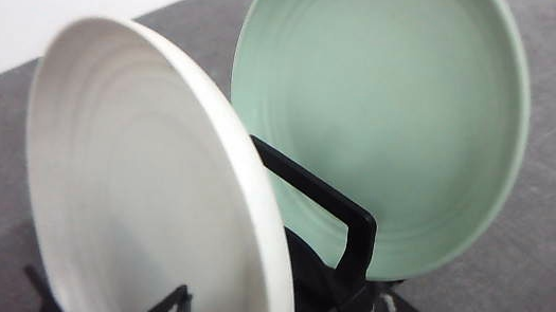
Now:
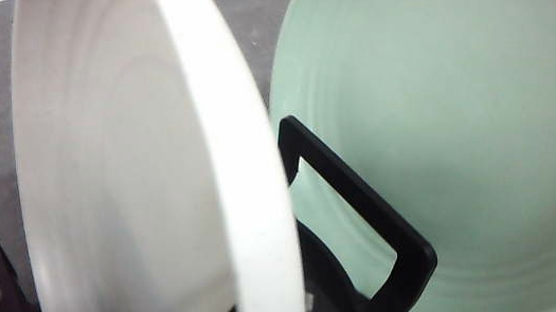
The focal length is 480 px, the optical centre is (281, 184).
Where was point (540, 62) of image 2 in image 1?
[427, 62]
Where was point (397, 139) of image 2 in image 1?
[338, 139]
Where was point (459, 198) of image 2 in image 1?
[391, 176]
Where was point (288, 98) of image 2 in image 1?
[247, 122]
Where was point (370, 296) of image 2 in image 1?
[335, 266]
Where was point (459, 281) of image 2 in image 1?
[401, 240]
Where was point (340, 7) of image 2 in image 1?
[276, 43]
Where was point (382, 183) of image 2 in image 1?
[333, 176]
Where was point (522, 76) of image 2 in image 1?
[417, 75]
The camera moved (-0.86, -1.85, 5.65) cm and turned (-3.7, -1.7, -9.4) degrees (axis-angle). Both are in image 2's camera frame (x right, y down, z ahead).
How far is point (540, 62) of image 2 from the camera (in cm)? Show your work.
In image 1: (427, 62)
Lens distortion: small
Corrected for the turn = (427, 62) rotated by (3.7, 1.7, 9.4) degrees = (466, 55)
Parallax in x = 466 - 540 = -74 px
Pixels from centre = 466 - 281 = 185 px
Depth = (focal length · move right - pixels from centre · move ahead) / parallax = (480 · (-0.86) - 185 · 5.65) / (-74) = (-412.8 - 1045.25) / (-74) = -1458.05 / (-74) = 19.7 cm
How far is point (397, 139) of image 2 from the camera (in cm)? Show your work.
In image 1: (338, 139)
Lens distortion: small
Corrected for the turn = (338, 139) rotated by (3.7, 1.7, 9.4) degrees = (362, 119)
Parallax in x = 362 - 397 = -35 px
Pixels from centre = 362 - 281 = 81 px
Depth = (focal length · move right - pixels from centre · move ahead) / parallax = (480 · (-0.86) - 81 · 5.65) / (-35) = (-412.8 - 457.65) / (-35) = -870.45 / (-35) = 24.9 cm
